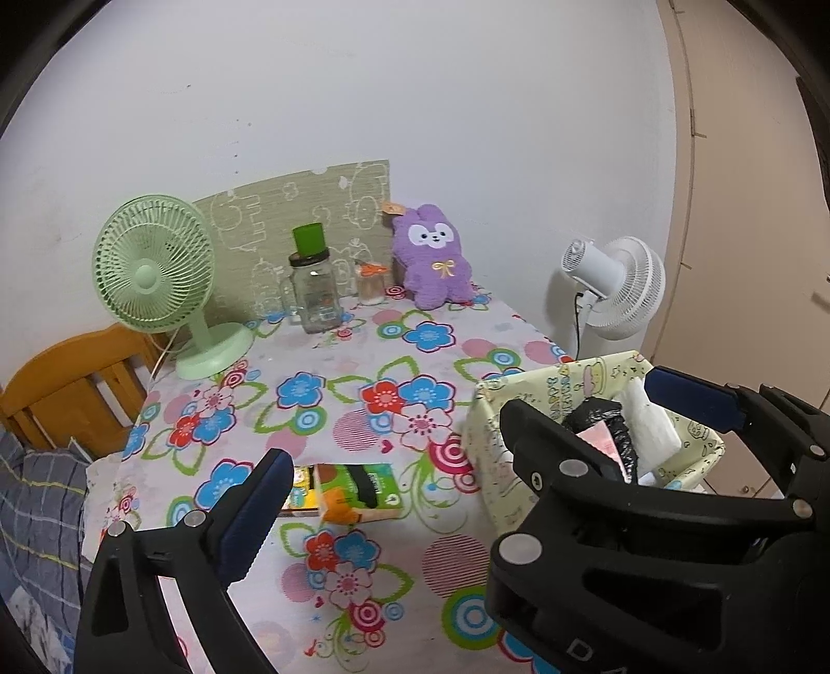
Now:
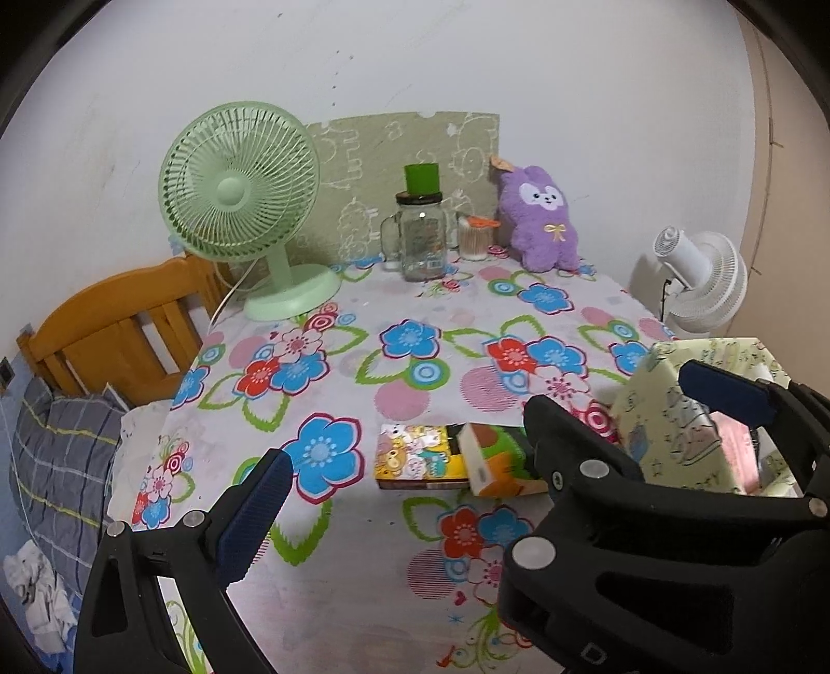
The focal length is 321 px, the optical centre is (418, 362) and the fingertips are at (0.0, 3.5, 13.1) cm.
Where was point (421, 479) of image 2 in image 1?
[288, 508]
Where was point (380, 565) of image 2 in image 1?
[263, 575]
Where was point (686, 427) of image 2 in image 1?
[497, 463]
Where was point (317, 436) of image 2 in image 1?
[224, 477]
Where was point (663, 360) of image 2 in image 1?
[481, 399]
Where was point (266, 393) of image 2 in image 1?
[190, 444]
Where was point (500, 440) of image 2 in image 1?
[337, 477]
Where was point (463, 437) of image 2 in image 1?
[314, 475]
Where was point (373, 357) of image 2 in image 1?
[269, 409]
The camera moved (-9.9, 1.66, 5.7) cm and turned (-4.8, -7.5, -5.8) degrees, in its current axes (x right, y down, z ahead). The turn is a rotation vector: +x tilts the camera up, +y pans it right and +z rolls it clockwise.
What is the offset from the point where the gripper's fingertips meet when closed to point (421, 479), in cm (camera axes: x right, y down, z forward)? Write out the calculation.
Same point in image 1: (288, 508)
Lens distortion: too large to triangulate
Depth ~ 21.8 cm
Right of the camera ~ 0.2 cm
Down from the camera ~ 8.3 cm
From the fingertips = (right, down, depth) - fingertips = (0.2, 8.3, 21.8) - (0.0, 3.5, 13.1) = (0.2, 4.8, 8.7) cm
Between the fingers? no
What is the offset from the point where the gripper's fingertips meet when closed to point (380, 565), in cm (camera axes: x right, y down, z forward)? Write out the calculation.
Same point in image 1: (263, 575)
Lens distortion: too large to triangulate
Depth ~ 18.7 cm
Right of the camera ~ -2.6 cm
Down from the camera ~ 13.9 cm
From the fingertips = (right, down, depth) - fingertips = (-2.6, 13.9, 18.7) - (0.0, 3.5, 13.1) = (-2.6, 10.4, 5.6) cm
Between the fingers? no
